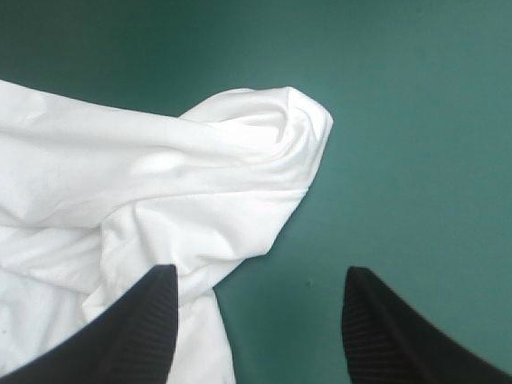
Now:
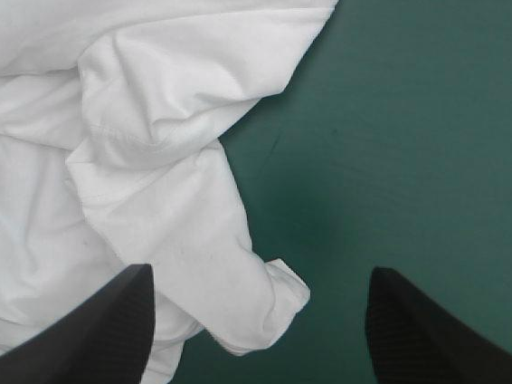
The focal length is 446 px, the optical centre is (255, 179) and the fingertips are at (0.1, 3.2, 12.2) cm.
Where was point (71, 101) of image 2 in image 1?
[90, 252]
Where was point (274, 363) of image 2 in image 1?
out of view
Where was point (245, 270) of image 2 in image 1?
out of view
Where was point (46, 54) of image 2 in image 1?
[75, 215]
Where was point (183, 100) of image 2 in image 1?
[186, 260]
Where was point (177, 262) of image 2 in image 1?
out of view
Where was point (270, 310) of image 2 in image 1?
out of view
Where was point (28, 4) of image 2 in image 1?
[64, 173]
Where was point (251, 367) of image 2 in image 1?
out of view
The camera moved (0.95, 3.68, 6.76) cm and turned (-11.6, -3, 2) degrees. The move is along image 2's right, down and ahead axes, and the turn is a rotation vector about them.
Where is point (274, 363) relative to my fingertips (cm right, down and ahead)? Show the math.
Match in image 1: out of view, so can't triangulate
Depth ≈ 28.0 cm
Right of the camera ≈ 1.2 cm
Down from the camera ≈ 11.4 cm
Offset = (right, down, depth) - fingertips = (1.2, 11.4, 28.0) - (0.1, 3.2, 12.2) = (1.1, 8.2, 15.8) cm
Between the fingers? no
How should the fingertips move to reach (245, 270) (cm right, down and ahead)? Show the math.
Match in image 1: out of view, so can't triangulate
Depth ≈ 25.0 cm
Right of the camera = (x - centre x) × depth / focal length = (245 - 255) × 25.0 / 446 = -0.6 cm
Down from the camera = (y - centre y) × depth / focal length = (270 - 179) × 25.0 / 446 = 5.1 cm
Offset = (right, down, depth) - fingertips = (-0.6, 5.1, 25.0) - (0.1, 3.2, 12.2) = (-0.7, 1.9, 12.8) cm
Between the fingers? no
